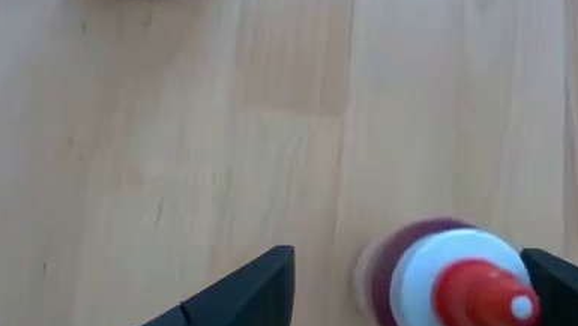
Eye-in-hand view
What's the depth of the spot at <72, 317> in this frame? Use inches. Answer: about 7.3 inches
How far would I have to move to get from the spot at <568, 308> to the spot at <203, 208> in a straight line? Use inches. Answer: about 5.6 inches
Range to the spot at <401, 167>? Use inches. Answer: about 7.6 inches
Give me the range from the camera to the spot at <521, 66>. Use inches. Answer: about 7.9 inches
